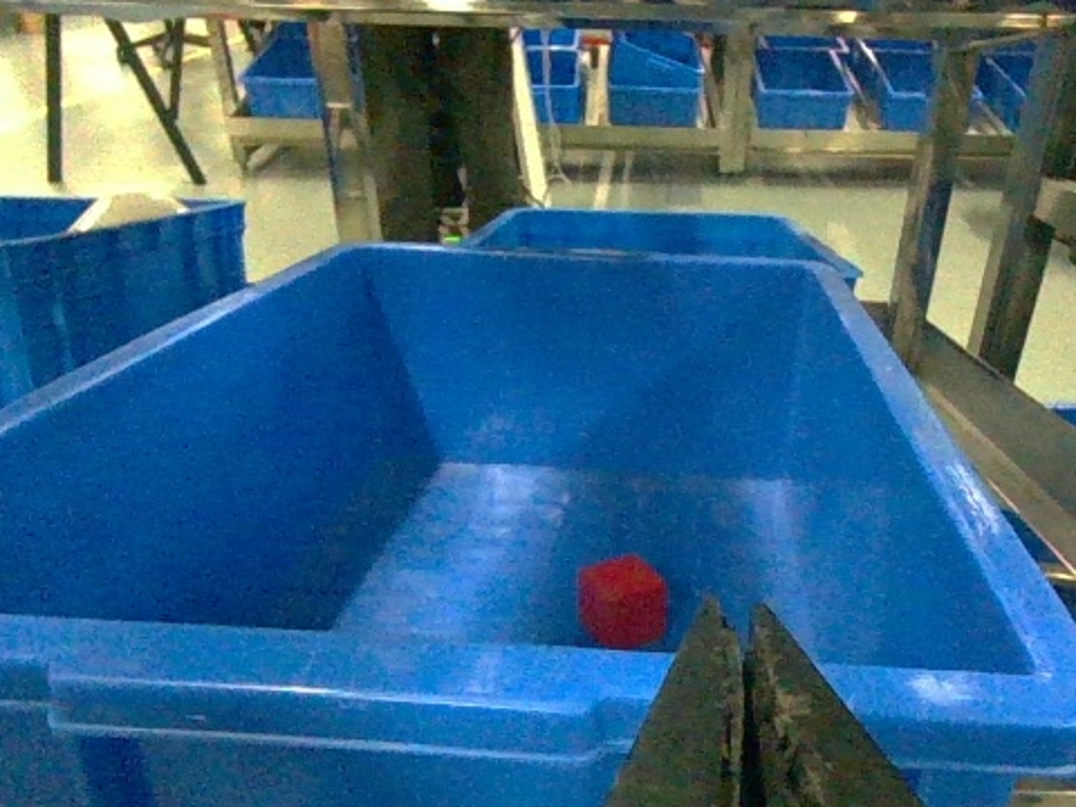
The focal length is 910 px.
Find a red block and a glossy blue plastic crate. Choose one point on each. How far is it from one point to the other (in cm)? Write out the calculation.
Red block: at (619, 592), depth: about 47.0 cm
Glossy blue plastic crate: at (21, 301), depth: about 68.9 cm
Difference in the image plane: about 50.2 cm
Depth difference = 68.9 - 47.0 = 21.9 cm
Distance = sqrt(difference in the image plane^2 + depth difference^2) = sqrt(50.2^2 + 21.9^2) = 54.8 cm
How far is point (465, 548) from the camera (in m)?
0.589
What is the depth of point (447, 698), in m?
0.189
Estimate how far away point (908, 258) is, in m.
1.045
